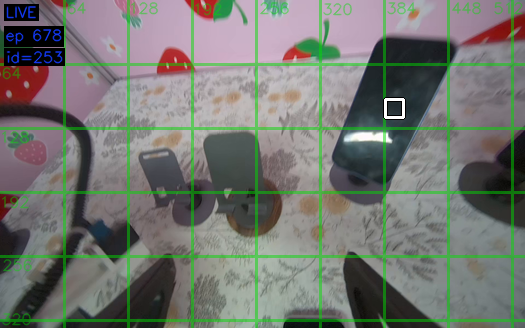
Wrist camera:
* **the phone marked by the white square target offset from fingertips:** Right 151 mm, up 44 mm, forward 140 mm
